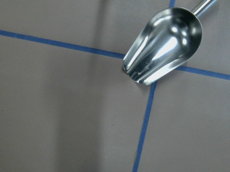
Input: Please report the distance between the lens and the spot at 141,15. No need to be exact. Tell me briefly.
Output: The depth is 33 centimetres.
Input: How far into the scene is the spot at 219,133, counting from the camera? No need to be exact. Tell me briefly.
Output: Somewhere near 34 centimetres.
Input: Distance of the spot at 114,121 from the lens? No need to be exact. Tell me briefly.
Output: The camera is 34 centimetres from the spot at 114,121.
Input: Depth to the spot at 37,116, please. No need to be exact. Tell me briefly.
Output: Looks like 34 centimetres.
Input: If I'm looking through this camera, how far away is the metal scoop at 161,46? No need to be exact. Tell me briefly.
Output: Its depth is about 31 centimetres.
